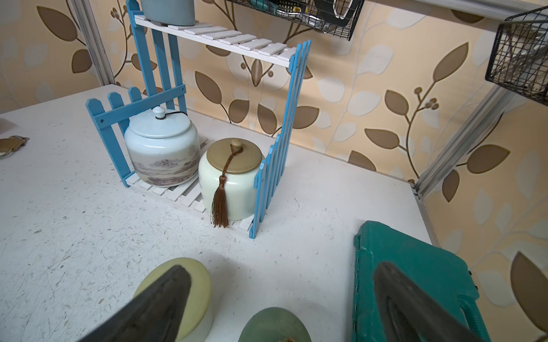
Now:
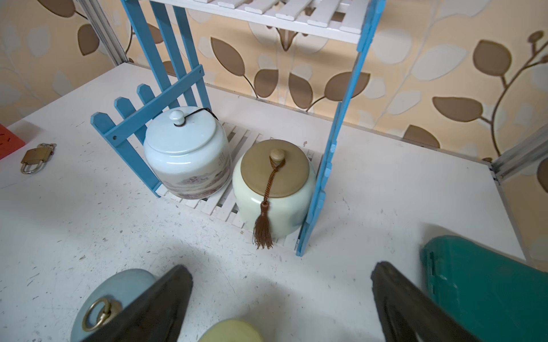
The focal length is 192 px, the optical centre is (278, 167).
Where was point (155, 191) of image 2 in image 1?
[125, 179]
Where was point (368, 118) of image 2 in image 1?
[320, 143]
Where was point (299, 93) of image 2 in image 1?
[265, 121]
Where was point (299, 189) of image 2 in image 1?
[252, 169]
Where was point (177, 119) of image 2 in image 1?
[158, 113]
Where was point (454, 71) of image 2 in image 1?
[374, 109]
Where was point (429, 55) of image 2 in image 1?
[356, 97]
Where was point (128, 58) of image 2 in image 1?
[115, 81]
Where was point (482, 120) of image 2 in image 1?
[400, 148]
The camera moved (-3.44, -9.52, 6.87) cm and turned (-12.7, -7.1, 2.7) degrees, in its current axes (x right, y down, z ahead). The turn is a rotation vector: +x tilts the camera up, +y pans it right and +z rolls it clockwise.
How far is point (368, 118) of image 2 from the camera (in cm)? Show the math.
In image 1: (320, 143)
Lens distortion: small
Corrected for the turn = (320, 143) rotated by (12.7, 7.1, -2.7) degrees = (347, 93)
Shift in y = 93 - 118 = -25 px
Pixels from centre = 93 - 167 = -74 px
Depth = (focal length × move down - pixels from centre × move ahead) / shift = (192 × (-9.52) - (-74) × 6.87) / (-25) = (-1827.84 - (-508.38)) / (-25) = -1319.46 / (-25) = 52.8 cm
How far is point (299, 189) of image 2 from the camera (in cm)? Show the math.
In image 1: (252, 169)
Lens distortion: small
Corrected for the turn = (252, 169) rotated by (12.7, 7.1, -2.7) degrees = (275, 127)
Shift in y = 127 - 189 = -62 px
Pixels from centre = 127 - 167 = -40 px
Depth = (focal length × move down - pixels from centre × move ahead) / shift = (192 × (-9.52) - (-40) × 6.87) / (-62) = (-1827.84 - (-274.8)) / (-62) = -1553.04 / (-62) = 25.0 cm
